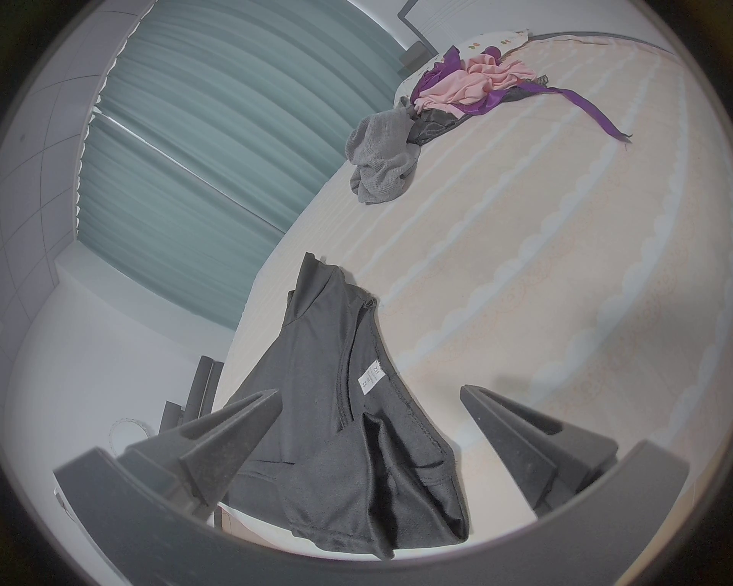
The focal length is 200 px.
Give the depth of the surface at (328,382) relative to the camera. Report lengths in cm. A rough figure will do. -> 22 cm
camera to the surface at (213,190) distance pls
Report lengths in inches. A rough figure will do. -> 49 in
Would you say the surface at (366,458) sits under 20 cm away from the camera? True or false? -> True
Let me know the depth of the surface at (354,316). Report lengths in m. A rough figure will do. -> 0.23 m
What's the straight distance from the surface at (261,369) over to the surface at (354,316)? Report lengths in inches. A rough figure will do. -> 12 in
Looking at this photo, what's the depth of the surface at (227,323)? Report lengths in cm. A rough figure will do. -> 230 cm
